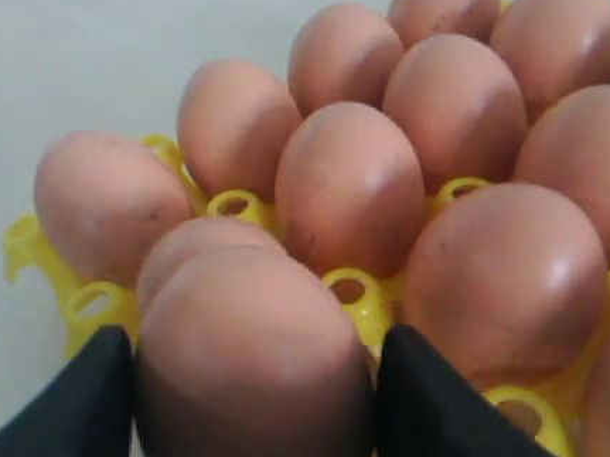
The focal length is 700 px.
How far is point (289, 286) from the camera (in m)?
0.11
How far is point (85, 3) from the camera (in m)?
0.46
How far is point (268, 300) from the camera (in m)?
0.11
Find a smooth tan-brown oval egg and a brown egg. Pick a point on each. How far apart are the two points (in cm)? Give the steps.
Smooth tan-brown oval egg: pixel (507, 269), depth ≈ 14.3 cm
Brown egg: pixel (255, 389), depth ≈ 10.2 cm
Difference across the image ≈ 5.3 cm
Depth difference = 14.3 − 10.2 = 4.1 cm
Straight-line distance = √(difference across the image² + depth difference²) = √(5.3² + 4.1²) = 6.7 cm
